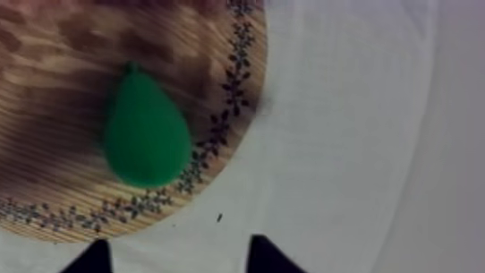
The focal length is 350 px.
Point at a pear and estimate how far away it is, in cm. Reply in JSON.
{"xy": [146, 134], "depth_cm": 21.6}
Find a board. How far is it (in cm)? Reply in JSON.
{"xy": [9, 98], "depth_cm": 23.0}
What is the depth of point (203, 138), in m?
0.273
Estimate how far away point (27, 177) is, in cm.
25.0
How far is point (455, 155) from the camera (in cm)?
33.9
